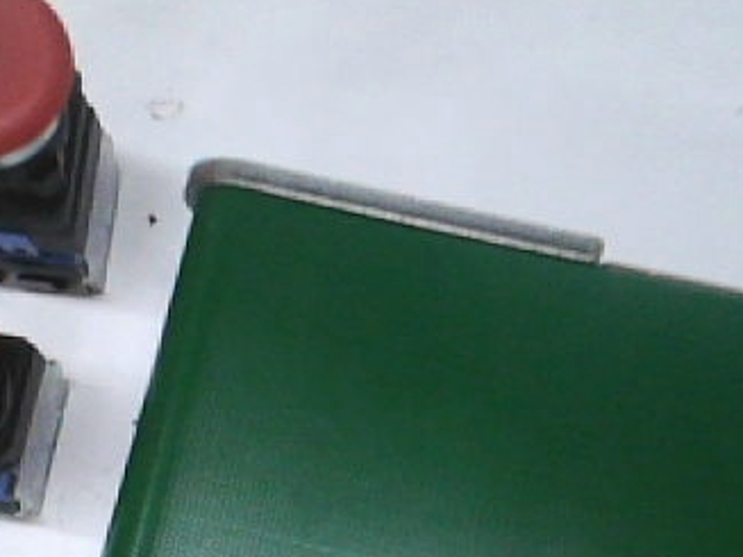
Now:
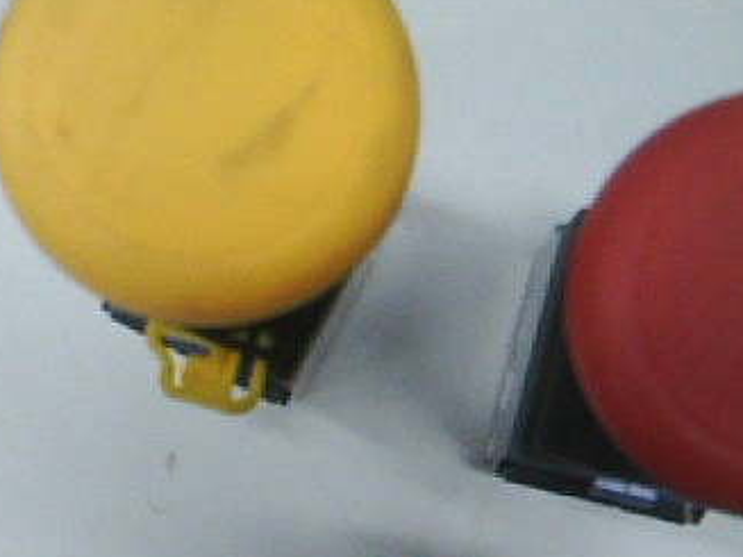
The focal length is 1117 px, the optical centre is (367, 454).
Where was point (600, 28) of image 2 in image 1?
hidden
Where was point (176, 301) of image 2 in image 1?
out of view
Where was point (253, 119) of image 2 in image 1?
out of view
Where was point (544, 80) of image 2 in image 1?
hidden
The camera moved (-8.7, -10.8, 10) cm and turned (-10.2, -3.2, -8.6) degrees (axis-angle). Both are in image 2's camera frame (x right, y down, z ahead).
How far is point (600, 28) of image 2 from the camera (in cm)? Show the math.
Same point in image 1: hidden, so can't triangulate
Depth ≈ 17.6 cm
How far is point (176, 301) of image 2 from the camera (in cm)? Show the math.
Same point in image 1: out of view, so can't triangulate
Depth ≈ 9.9 cm
